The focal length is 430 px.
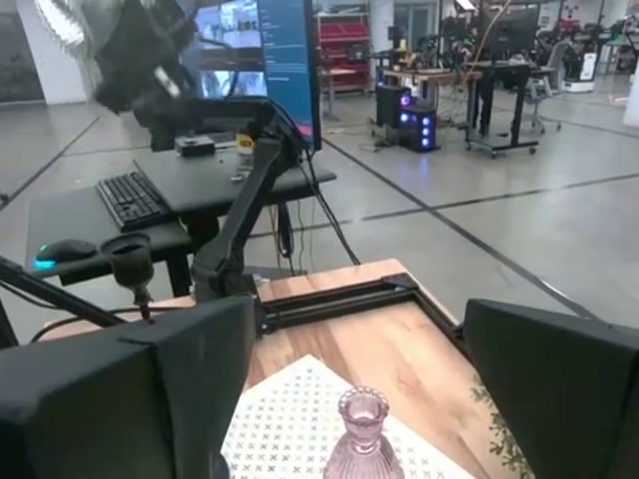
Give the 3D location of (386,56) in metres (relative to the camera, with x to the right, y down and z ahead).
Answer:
(0.883, -2.398, 5.663)

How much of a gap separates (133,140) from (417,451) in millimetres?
5794

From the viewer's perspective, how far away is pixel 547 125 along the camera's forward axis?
20.052 ft

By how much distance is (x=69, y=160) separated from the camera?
495.7 centimetres

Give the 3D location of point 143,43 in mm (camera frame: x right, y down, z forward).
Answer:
(-188, -209, 459)

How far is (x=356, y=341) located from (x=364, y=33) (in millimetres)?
6071

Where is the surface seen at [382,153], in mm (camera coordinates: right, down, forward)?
(801, -1083, 5475)

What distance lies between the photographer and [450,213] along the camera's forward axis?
3.749 meters

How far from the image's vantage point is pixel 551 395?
76 millimetres

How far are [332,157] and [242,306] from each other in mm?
5376

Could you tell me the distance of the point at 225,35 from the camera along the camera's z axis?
116.9 centimetres

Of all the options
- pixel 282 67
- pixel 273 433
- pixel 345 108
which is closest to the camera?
pixel 273 433

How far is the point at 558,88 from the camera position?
6154 mm

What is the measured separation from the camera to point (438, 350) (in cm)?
74.4

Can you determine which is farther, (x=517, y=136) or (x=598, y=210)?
(x=517, y=136)

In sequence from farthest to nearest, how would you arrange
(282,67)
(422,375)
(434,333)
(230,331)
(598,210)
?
(598,210), (282,67), (434,333), (422,375), (230,331)

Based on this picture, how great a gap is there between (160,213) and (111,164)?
4149 mm

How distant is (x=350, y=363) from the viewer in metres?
0.723

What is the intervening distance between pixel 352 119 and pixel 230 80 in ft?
17.435

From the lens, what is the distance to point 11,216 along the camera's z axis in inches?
146.50

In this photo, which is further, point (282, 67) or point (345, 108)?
point (345, 108)

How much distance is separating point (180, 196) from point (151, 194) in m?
0.162

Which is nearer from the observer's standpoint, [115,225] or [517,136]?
[115,225]
